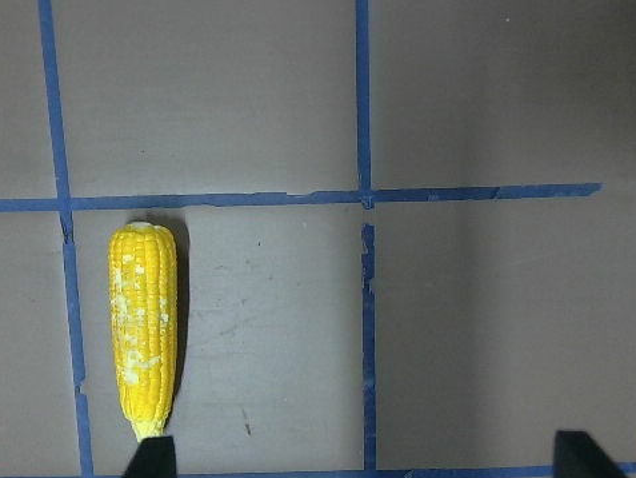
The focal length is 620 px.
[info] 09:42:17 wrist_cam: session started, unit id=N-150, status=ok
**Determine the distance from point [76, 155] to point [200, 162]. (in centimetres) No need to be exact. Reply in plain English.**
About 9 cm apart.

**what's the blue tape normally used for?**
it's normally used for masking edges or marking out areas on a surface.

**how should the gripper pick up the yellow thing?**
gently, around its middle

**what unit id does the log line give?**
the log gives the unit id as N-150.

**Camera distance of the corn at [140, 329] in centimetres? No need to be exact. Reply in plain English.**
It's roughly 42 cm from the lens.

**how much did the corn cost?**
can't tell from the photo

**If you measured straight from point [412, 383] to the corn at [140, 329] with a ruler, what would you get in centimetres? No need to be exact. Reply in plain English.**
About 20 cm.

